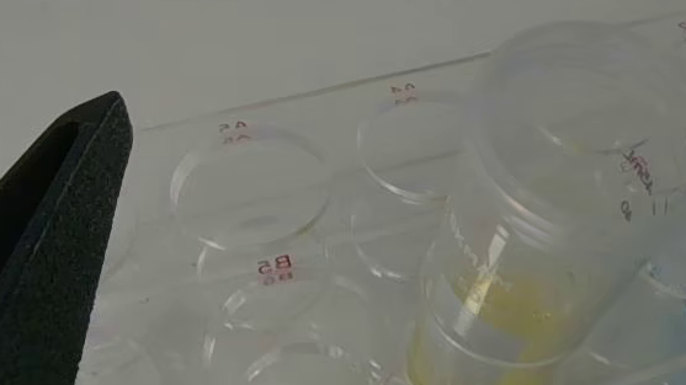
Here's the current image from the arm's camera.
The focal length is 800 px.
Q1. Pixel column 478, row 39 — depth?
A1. about 302 millimetres

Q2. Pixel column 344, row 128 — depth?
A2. about 273 millimetres

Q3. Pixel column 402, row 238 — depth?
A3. about 239 millimetres

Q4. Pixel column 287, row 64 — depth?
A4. about 296 millimetres

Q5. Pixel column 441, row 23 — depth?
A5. about 308 millimetres

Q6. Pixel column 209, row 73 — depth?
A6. about 294 millimetres

